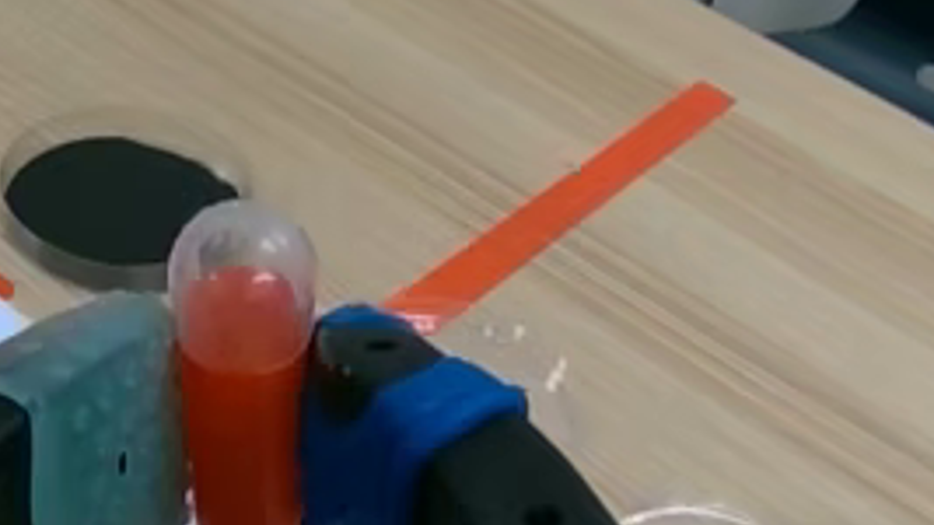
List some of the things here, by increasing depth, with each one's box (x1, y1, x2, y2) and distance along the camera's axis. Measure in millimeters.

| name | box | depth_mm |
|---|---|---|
| clear petri dish | [430, 312, 581, 462] | 467 |
| black powder dish | [0, 112, 248, 290] | 478 |
| red tape strip | [388, 84, 735, 329] | 516 |

